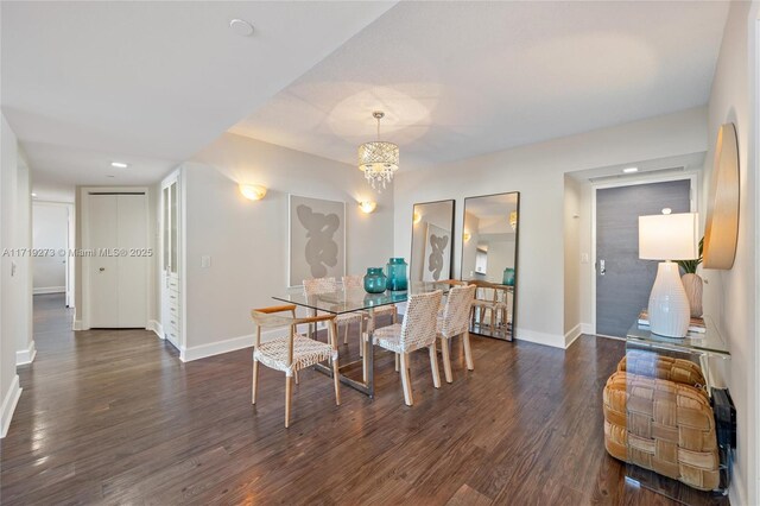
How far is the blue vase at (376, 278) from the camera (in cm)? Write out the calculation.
Endpoints: (374, 267), (374, 293)
Actual size: about 28.0 cm
Size in the image = 293 - 267 = 26 px
Focal length: about 310 px
Distance = focal length * actual size / size in the image = 310 * 28.0 / 26 = 333.8 cm
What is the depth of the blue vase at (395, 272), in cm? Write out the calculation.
Endpoints: (397, 257), (397, 291)
Actual size: about 37.3 cm
Size in the image = 291 - 257 = 34 px
Distance = focal length * actual size / size in the image = 310 * 37.3 / 34 = 340.1 cm
